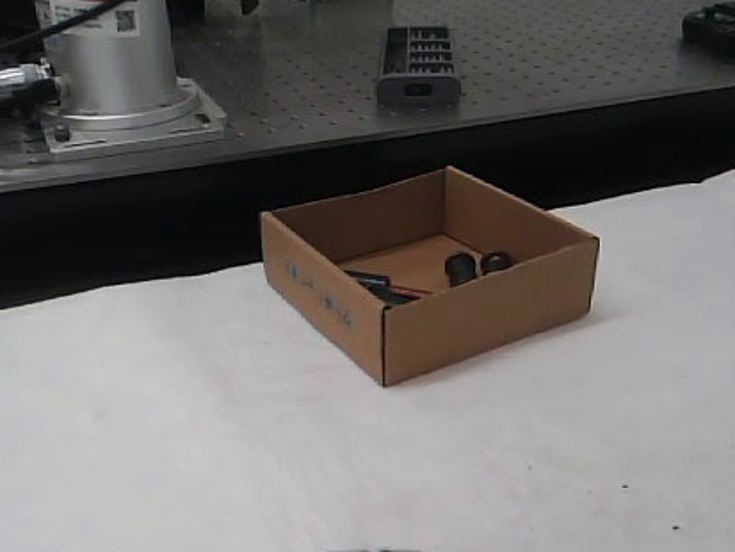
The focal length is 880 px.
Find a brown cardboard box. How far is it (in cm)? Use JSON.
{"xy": [401, 230], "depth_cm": 61.5}
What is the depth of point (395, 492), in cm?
40.6
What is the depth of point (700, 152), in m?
0.765
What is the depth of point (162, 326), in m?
0.536
